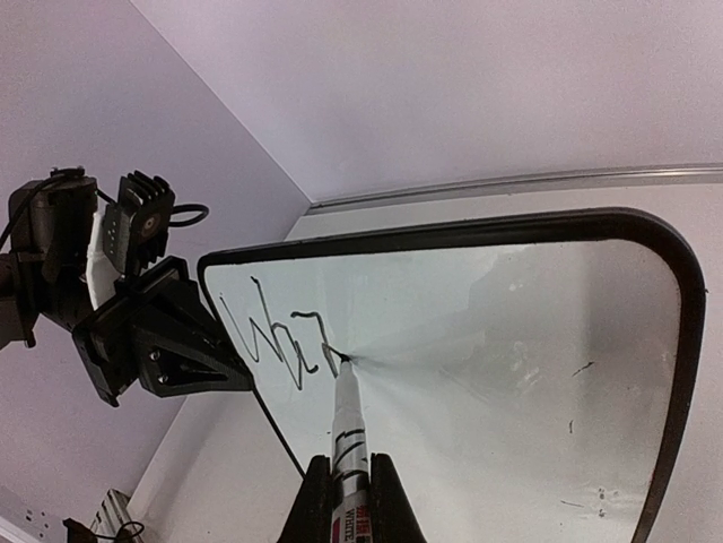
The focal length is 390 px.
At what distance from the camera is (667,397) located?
0.227ft

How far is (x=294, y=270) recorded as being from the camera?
5.66 inches

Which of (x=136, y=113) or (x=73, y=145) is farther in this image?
(x=136, y=113)

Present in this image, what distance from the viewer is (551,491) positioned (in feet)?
0.368

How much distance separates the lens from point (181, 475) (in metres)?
0.529

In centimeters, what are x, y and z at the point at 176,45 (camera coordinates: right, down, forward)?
(-34.6, -44.6, 62.6)

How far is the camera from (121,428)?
1.935ft

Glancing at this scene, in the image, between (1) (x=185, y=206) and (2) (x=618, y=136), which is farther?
(1) (x=185, y=206)

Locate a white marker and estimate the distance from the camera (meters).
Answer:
(349, 424), 0.106 meters

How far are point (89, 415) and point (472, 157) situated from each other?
77.7 cm

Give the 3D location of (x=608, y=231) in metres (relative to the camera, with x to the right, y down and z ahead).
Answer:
(0.052, -0.008, 0.067)

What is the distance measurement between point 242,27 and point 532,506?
27.12 inches

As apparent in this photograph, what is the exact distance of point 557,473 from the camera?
10.6 cm

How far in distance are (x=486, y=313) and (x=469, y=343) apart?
0.013 metres

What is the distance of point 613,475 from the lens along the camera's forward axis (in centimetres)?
9.0

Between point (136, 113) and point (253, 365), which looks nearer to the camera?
point (253, 365)

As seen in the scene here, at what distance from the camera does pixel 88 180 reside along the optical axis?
0.238m

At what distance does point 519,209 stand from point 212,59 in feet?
1.951
